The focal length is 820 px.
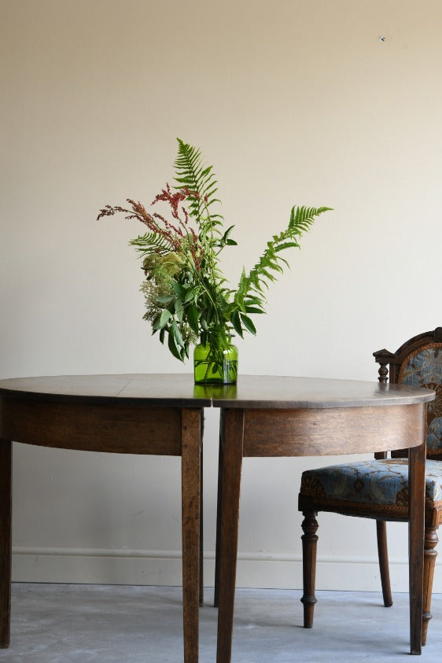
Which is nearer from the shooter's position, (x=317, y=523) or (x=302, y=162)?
(x=317, y=523)

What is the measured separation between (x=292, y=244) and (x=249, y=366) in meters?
1.02

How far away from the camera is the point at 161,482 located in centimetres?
315

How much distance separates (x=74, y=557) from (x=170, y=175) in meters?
1.50

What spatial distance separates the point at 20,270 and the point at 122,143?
24.7 inches

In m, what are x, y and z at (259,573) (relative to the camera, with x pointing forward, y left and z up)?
(3.11, -0.15, -0.92)

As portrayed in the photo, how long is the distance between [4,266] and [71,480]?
868mm

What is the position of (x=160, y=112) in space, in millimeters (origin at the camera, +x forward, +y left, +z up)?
(3189, 236, 846)

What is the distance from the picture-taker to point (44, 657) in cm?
225

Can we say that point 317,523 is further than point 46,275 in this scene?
No

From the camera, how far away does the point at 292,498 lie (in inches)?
124

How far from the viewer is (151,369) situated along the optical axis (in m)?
3.15

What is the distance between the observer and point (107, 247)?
10.4 ft

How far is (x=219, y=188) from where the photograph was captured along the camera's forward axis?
3.17 m

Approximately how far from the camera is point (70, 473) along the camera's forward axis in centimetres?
316

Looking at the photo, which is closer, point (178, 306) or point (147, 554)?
point (178, 306)

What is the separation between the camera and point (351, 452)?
1.99 m

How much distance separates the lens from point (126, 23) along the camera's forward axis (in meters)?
3.20

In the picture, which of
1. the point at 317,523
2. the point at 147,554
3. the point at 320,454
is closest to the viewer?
the point at 320,454

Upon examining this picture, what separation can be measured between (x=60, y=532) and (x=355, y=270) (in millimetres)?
1512

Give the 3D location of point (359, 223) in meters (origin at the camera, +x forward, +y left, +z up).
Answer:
(3.17, -0.54, 0.42)

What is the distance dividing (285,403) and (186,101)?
1737 mm

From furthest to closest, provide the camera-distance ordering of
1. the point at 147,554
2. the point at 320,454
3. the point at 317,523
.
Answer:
the point at 147,554
the point at 317,523
the point at 320,454
